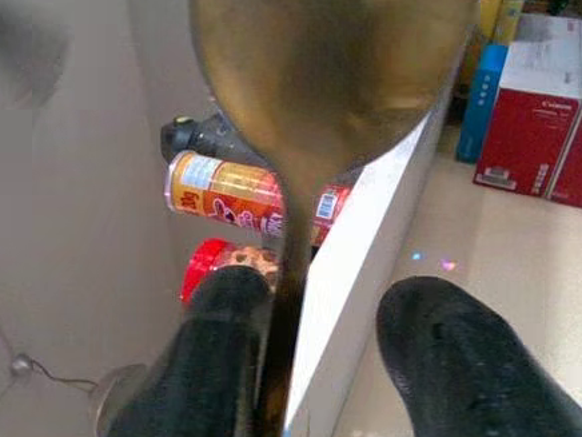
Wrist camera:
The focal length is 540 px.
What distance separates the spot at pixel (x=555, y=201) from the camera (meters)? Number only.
0.766
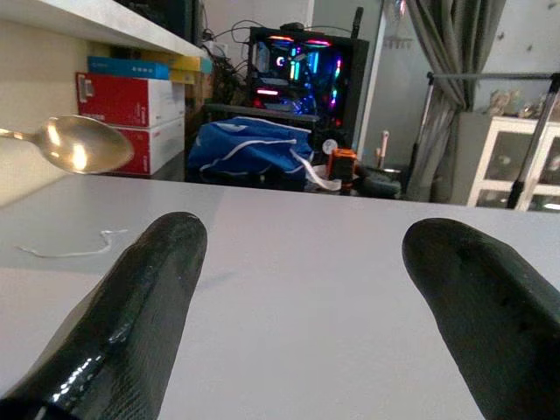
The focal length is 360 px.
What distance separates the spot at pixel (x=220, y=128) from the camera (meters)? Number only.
0.863
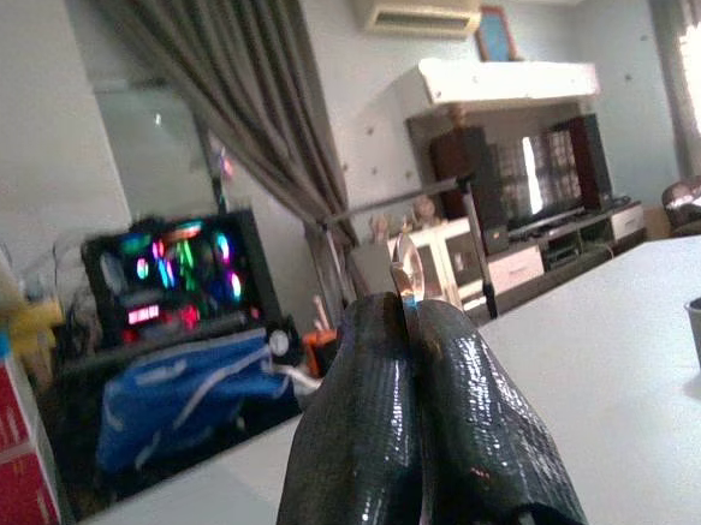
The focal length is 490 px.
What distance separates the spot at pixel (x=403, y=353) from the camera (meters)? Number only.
0.076
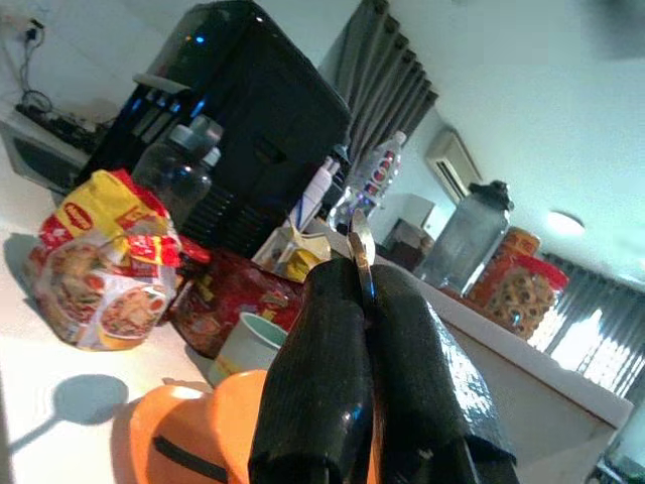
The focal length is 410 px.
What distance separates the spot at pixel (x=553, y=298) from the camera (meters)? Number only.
0.709
